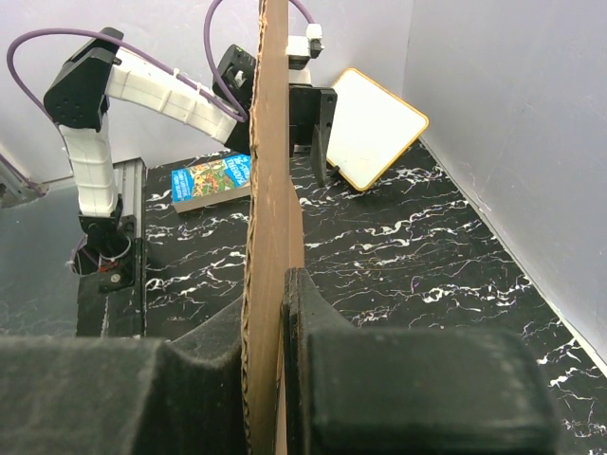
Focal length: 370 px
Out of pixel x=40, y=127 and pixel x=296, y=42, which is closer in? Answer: pixel x=296, y=42
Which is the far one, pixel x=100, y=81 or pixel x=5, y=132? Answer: pixel x=5, y=132
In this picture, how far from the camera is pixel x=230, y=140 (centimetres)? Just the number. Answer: 57.6
